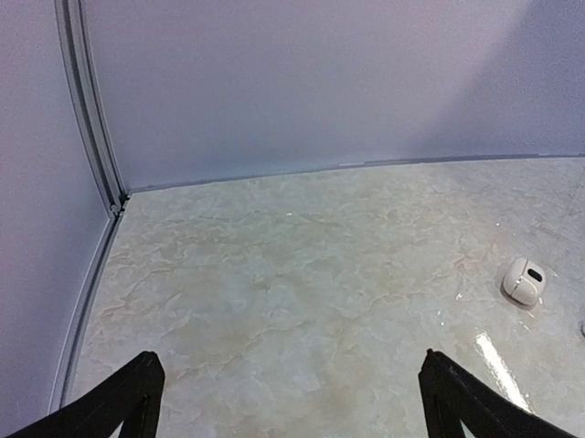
How far do the fingertips need to slide left or right to match up with the white charging case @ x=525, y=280?
(A) right by 22.4 cm (B) left by 22.4 cm
Answer: A
Approach-axis distance from fingertips to the white charging case, please.
(A) 25.8 cm (B) 12.6 cm
Answer: B
